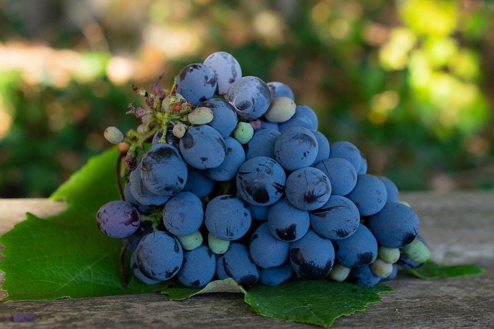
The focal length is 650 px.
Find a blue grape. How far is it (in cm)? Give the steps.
Position in the image: (163, 170)
Endpoints: (156, 144), (171, 195)
Apparent span = √((171 - 156)² + (195 - 144)²) = 53 px
Real span ≈ 2.0 cm
Depth = focal length · real span / apparent span = 650 · 2.0 / 53 = 24.5 cm
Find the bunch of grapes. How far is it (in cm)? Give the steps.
Position in the image: (250, 190)
Endpoints: (106, 136), (428, 250)
Apparent span = √((428 - 106)² + (250 - 136)²) = 342 px
Real span ≈ 13.4 cm
Depth = focal length · real span / apparent span = 650 · 13.4 / 342 = 25.5 cm
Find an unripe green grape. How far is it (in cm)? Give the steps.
Position in the image: (280, 110)
Endpoints: (265, 119), (294, 102)
Apparent span = √((294 - 265)² + (119 - 102)²) = 34 px
Real span ≈ 1.4 cm
Depth = focal length · real span / apparent span = 650 · 1.4 / 34 = 26.8 cm
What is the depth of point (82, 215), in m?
0.306
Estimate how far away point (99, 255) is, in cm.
27.6
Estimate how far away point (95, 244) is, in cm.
28.2
